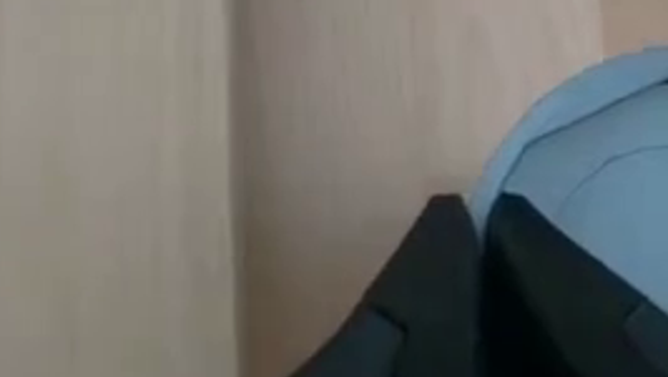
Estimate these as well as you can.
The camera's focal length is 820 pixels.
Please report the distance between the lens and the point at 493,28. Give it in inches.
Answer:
7.8 in
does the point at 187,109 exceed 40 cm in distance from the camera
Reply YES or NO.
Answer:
NO
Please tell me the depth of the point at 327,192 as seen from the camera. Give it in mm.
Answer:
193 mm
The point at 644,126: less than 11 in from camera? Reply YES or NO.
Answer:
YES
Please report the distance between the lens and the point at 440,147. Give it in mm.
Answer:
194 mm
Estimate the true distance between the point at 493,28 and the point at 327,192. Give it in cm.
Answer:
5.7 cm
